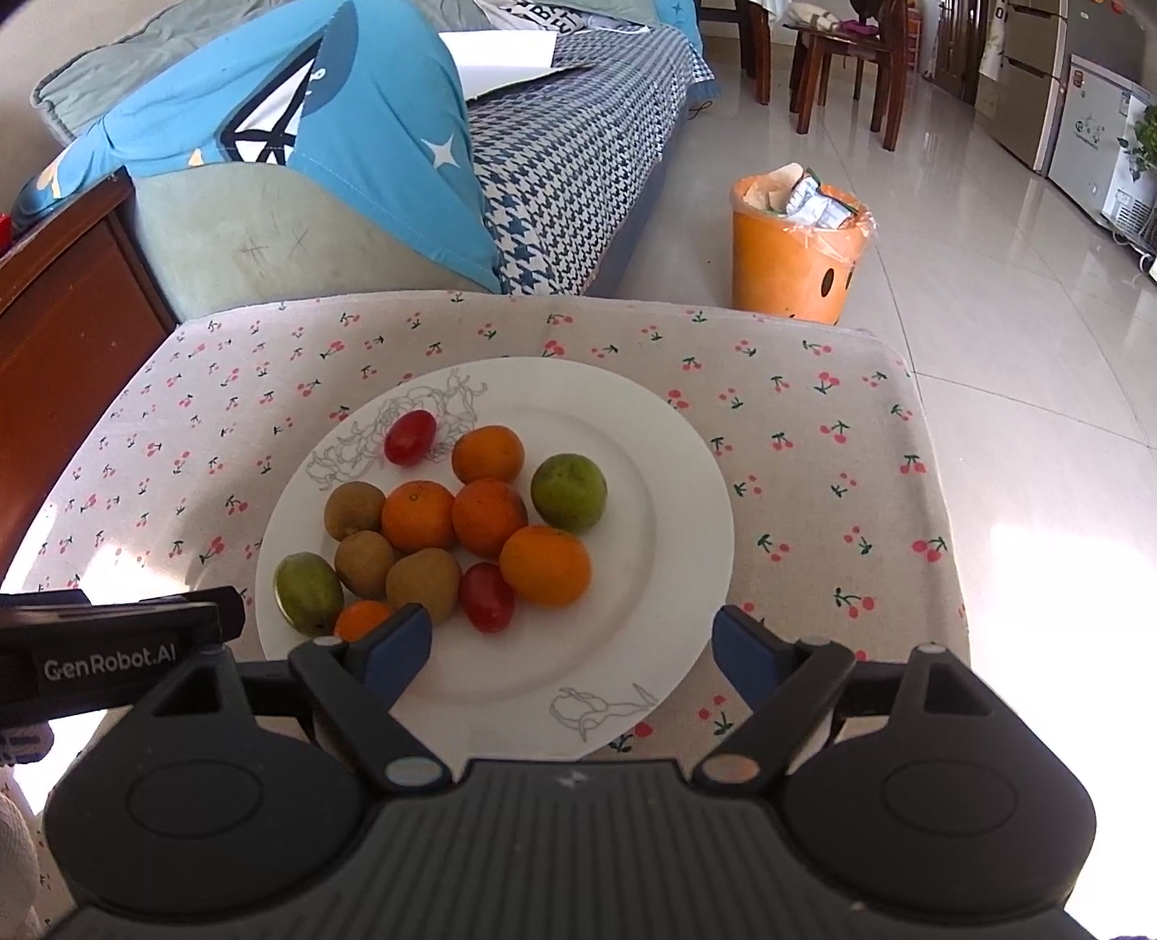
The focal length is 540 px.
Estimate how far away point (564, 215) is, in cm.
51.6
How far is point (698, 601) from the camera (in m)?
0.186
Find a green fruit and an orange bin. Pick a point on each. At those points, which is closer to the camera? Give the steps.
Green fruit: pixel (568, 487), depth ≈ 20.1 cm
Orange bin: pixel (789, 269), depth ≈ 60.7 cm
Compare the depths: 20.1 < 60.7
Answer: green fruit
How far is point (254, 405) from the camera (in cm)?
30.8
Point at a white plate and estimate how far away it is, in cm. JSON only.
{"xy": [568, 680], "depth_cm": 17.9}
